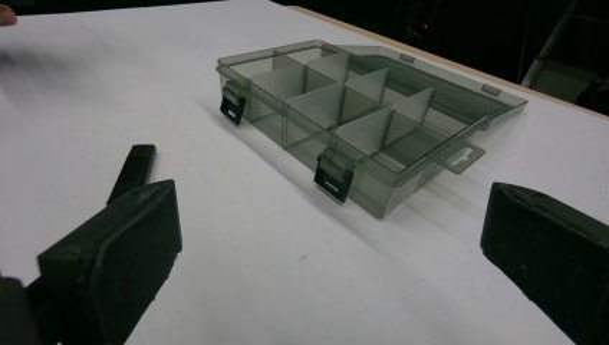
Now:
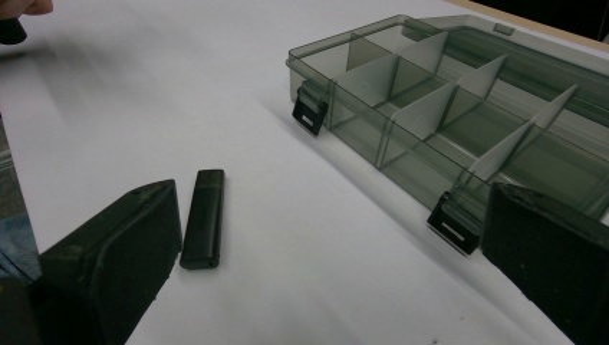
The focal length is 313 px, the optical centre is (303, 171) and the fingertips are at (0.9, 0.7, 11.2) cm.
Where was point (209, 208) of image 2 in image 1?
[137, 172]
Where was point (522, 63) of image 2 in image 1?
[399, 74]
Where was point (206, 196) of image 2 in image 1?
[136, 163]
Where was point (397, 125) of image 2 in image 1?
[291, 108]
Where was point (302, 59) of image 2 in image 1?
[230, 67]
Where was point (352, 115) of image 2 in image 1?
[271, 112]
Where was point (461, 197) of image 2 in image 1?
[331, 154]
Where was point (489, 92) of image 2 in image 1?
[382, 98]
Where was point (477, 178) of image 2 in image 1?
[342, 141]
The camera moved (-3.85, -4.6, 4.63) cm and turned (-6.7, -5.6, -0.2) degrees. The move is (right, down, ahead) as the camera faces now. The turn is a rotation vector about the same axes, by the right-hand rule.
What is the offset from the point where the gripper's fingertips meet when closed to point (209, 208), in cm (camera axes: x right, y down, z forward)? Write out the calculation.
Match in image 1: (137, 172)
Lens distortion: small
With the camera's turn undone = (137, 172) rotated by (6.7, 5.6, 0.2) degrees = (174, 135)
Disparity in y = 135 − 208 = -73 px
Pixels from centre = 135 − 171 = -36 px
Depth = (focal length × move down − pixels from centre × move ahead) ÷ disparity = (313 × (-4.6) − (-36) × 4.63) ÷ (-73) = (-1439.8 − (-166.68)) ÷ (-73) = -1273.12 ÷ (-73) = 17.4 cm
Right of the camera = (x − centre x) × depth ÷ focal length = (209 − 303) × 17.4 ÷ 313 = -5.2 cm
Down from the camera = (y − centre y) × depth ÷ focal length = (208 − 171) × 17.4 ÷ 313 = 2.1 cm
Offset = (right, down, depth) − fingertips = (-5.2, 2.1, 17.4) − (0.9, 0.7, 11.2) = (-6.1, 1.4, 6.2) cm
Between the fingers? no
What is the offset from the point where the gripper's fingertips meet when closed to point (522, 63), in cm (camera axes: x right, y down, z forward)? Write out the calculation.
Match in image 1: (399, 74)
Lens distortion: small
With the camera's turn undone = (399, 74) rotated by (6.7, 5.6, 0.2) degrees = (439, 28)
Disparity in x = 439 − 522 = -83 px
Pixels from centre = 439 − 303 = 136 px
Depth = (focal length × move right − pixels from centre × move ahead) ÷ disparity = (313 × (-3.85) − 136 × 4.63) ÷ (-83) = (-1205.05 − 629.68) ÷ (-83) = -1834.73 ÷ (-83) = 22.1 cm
Right of the camera = (x − centre x) × depth ÷ focal length = (522 − 303) × 22.1 ÷ 313 = 15.5 cm
Down from the camera = (y − centre y) × depth ÷ focal length = (63 − 171) × 22.1 ÷ 313 = -7.6 cm
Offset = (right, down, depth) − fingertips = (15.5, -7.6, 22.1) − (0.9, 0.7, 11.2) = (14.6, -8.3, 10.9) cm
Between the fingers? no
